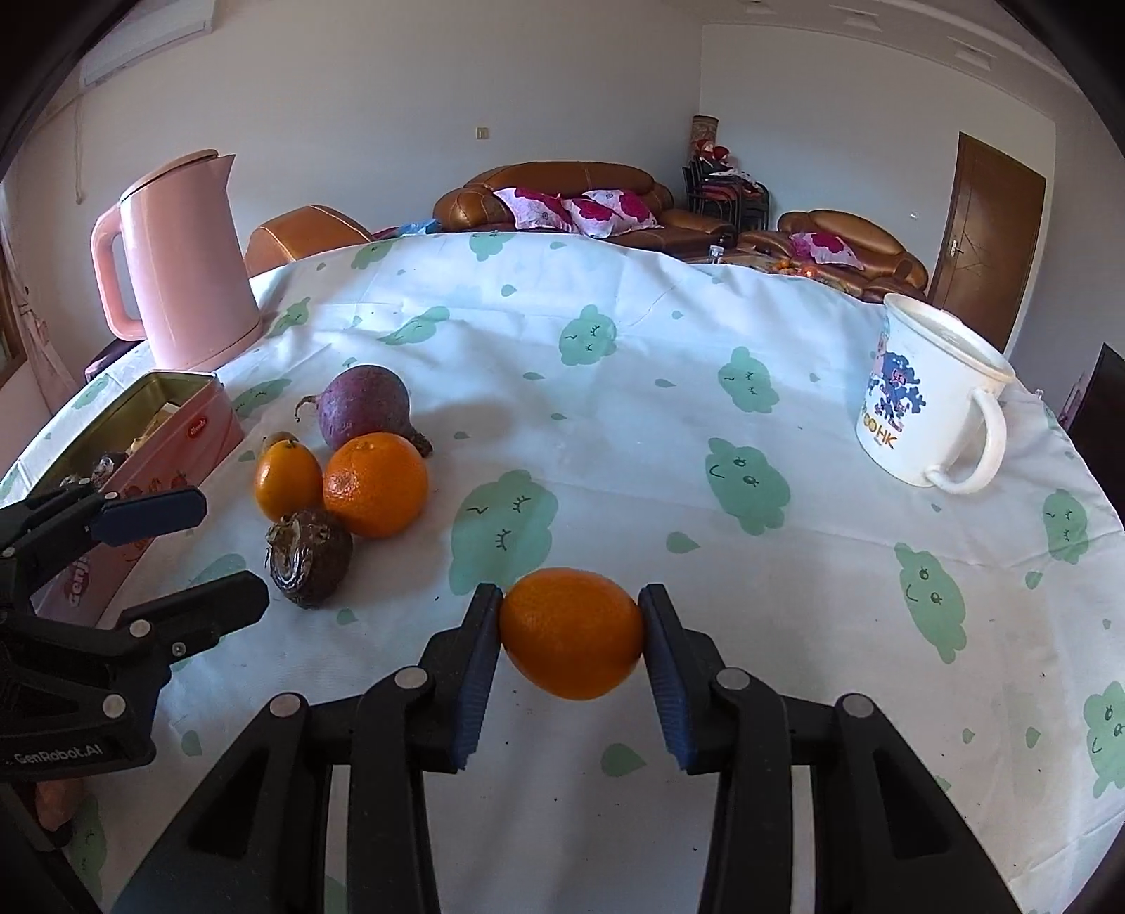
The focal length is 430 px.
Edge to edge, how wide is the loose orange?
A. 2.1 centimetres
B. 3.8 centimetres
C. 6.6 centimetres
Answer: B
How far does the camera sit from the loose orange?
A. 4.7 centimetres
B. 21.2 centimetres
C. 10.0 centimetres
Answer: C
